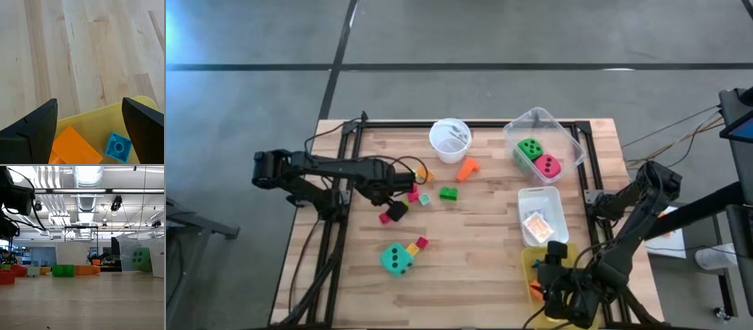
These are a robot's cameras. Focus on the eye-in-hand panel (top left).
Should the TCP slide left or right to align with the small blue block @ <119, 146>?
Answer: To grasp the small blue block @ <119, 146>, the jaws have to slide right.
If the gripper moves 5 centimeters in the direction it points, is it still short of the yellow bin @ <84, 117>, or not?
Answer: Yes.
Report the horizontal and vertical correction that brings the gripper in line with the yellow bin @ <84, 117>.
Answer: For the TCP to aim directly at the yellow bin @ <84, 117>, the required in-plane correction is 0.2 centimeters left and 8.4 centimeters down.
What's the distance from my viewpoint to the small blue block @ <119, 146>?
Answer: The z-distance from the camera to the small blue block @ <119, 146> is 21.0 centimeters.
